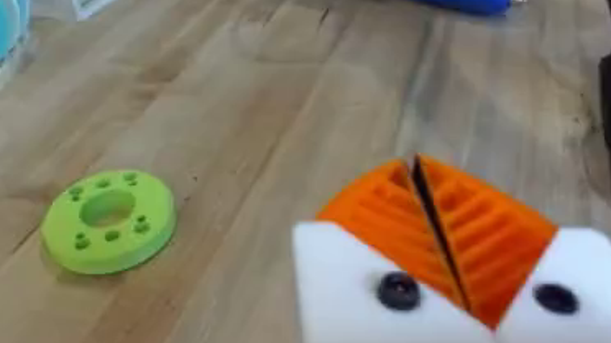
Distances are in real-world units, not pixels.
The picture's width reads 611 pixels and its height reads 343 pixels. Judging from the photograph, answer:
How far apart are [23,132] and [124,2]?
27.6 cm

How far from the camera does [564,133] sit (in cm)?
48.2

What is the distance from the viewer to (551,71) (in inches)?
21.84

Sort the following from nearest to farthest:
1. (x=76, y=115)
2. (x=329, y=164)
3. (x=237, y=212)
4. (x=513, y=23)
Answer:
(x=237, y=212), (x=329, y=164), (x=76, y=115), (x=513, y=23)

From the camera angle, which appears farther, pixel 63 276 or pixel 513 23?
pixel 513 23

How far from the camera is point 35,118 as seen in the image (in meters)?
0.537

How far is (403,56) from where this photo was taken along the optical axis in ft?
1.938

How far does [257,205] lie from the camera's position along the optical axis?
0.432m

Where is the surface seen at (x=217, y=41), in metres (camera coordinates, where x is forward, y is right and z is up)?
(0.637, -0.095, 0.141)

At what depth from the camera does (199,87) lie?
1.845ft

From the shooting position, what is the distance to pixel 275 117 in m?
0.519

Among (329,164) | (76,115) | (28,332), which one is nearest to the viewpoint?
(28,332)

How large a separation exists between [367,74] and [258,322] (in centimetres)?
29.1

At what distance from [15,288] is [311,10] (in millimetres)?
444

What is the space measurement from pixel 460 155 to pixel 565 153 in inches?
3.04

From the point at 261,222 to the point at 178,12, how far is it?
1.249 ft

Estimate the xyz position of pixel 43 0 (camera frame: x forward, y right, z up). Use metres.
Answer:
(0.696, -0.317, 0.206)

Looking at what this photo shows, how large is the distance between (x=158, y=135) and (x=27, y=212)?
0.123 m

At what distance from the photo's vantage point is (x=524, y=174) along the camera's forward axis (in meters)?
0.445

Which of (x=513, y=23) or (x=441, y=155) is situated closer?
(x=441, y=155)

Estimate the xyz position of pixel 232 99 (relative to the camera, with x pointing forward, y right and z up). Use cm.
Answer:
(54.4, -6.7, 6.7)

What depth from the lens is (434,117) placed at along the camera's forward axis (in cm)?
50.8
